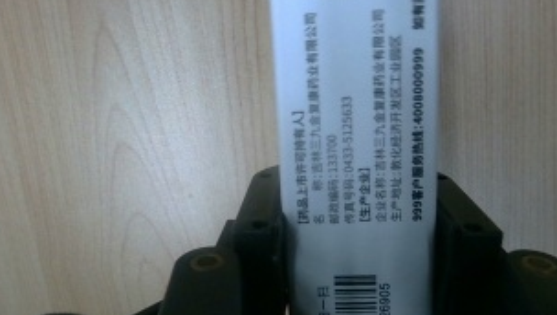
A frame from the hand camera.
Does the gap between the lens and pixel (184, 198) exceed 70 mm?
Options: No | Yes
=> Yes
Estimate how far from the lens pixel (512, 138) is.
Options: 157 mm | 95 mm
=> 157 mm
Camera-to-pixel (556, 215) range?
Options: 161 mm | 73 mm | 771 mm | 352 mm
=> 161 mm
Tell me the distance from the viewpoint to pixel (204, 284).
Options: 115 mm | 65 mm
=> 65 mm
